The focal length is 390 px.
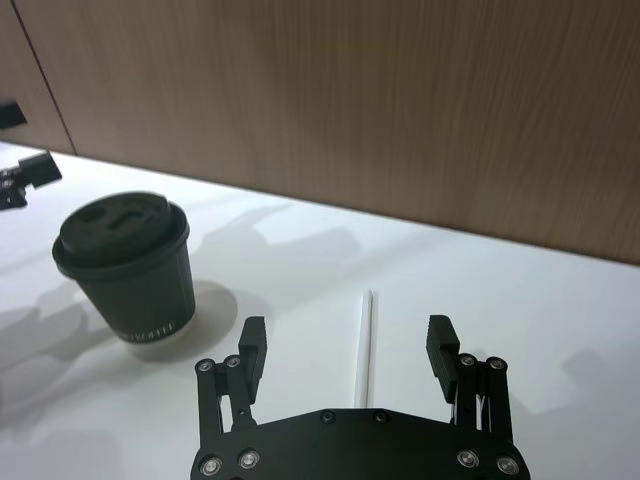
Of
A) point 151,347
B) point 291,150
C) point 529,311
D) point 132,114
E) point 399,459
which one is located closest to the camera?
point 399,459

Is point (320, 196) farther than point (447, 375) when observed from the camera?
Yes

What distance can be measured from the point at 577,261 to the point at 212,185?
1.447 ft

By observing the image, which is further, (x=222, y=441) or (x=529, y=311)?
(x=529, y=311)

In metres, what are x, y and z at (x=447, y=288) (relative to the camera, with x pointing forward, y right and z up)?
(0.363, 0.116, -0.045)

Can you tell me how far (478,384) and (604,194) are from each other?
0.993 ft

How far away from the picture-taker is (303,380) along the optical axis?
289 mm

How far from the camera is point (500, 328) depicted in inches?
12.76

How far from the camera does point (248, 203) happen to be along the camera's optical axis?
495 millimetres

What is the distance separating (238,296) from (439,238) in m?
0.218

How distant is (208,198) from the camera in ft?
1.665

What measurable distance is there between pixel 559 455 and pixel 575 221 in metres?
0.225

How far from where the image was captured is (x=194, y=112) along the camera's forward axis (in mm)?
487

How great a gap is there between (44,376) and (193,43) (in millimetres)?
355

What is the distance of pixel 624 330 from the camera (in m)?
0.319

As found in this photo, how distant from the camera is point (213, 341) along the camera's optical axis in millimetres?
319

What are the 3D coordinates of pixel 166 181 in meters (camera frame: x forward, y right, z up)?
(0.552, -0.219, 0.082)

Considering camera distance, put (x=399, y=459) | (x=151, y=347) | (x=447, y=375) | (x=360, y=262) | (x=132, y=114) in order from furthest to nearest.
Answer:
(x=132, y=114), (x=360, y=262), (x=151, y=347), (x=447, y=375), (x=399, y=459)

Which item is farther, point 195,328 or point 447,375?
point 195,328

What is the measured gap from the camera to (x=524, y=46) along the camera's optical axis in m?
0.312

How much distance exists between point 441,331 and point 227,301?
236 millimetres

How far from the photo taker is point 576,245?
0.391 meters

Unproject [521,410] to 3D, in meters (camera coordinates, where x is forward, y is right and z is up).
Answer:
(0.267, 0.137, -0.117)
